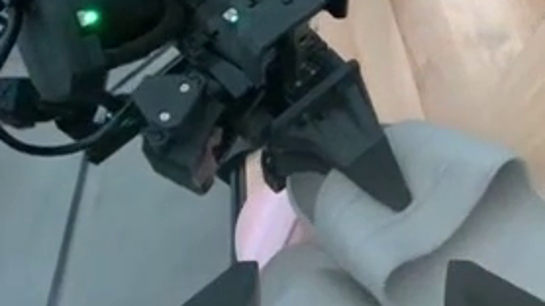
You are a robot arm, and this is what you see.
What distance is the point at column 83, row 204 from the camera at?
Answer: 3.020 m.
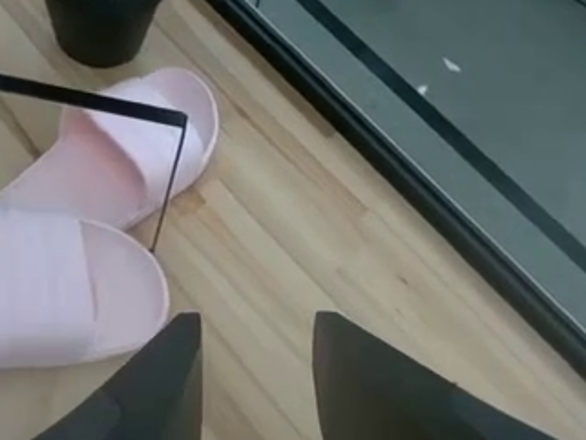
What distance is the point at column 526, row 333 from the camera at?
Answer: 0.541 m.
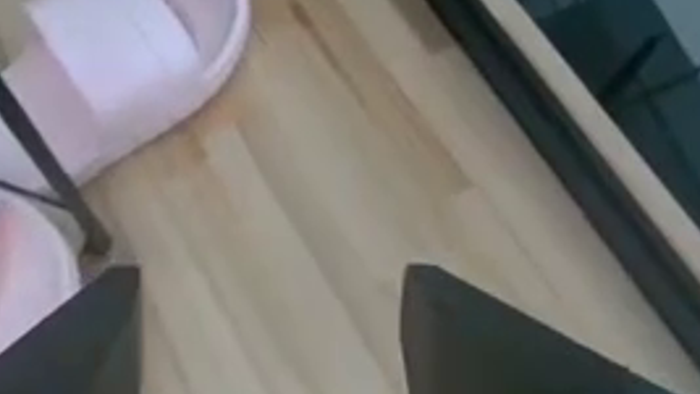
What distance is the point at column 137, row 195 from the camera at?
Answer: 0.490 m.
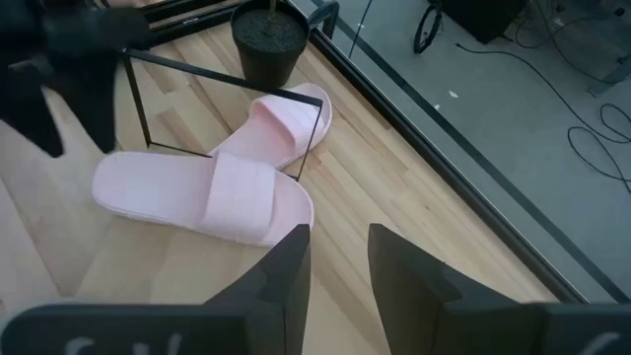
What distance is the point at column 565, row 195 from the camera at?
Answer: 1.743 m.
